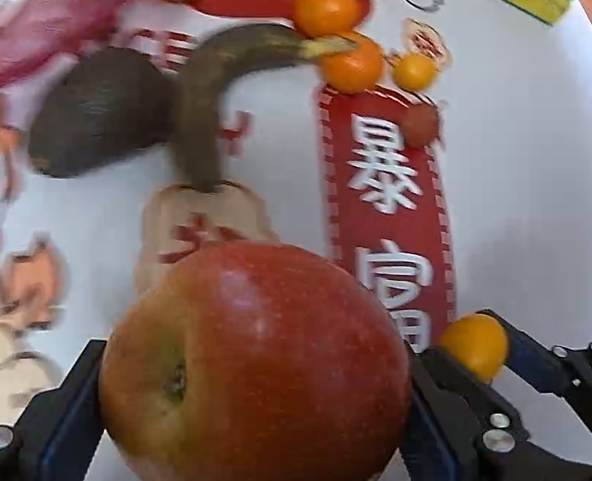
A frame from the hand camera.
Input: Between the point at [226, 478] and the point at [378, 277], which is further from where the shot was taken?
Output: Between the point at [378, 277] and the point at [226, 478], the object deeper in the scene is the point at [378, 277].
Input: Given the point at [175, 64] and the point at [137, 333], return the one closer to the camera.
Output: Comparing how far the point at [175, 64] and the point at [137, 333] are from the camera, the nearer is the point at [137, 333].
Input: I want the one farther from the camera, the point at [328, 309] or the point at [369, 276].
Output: Looking at the point at [328, 309] and the point at [369, 276], the one further back is the point at [369, 276].
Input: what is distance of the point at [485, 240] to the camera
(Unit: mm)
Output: The depth of the point at [485, 240] is 323mm.
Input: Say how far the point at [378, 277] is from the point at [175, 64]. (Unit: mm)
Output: Measured in 3D, the distance from the point at [378, 277] to the point at [175, 64] is 184mm.
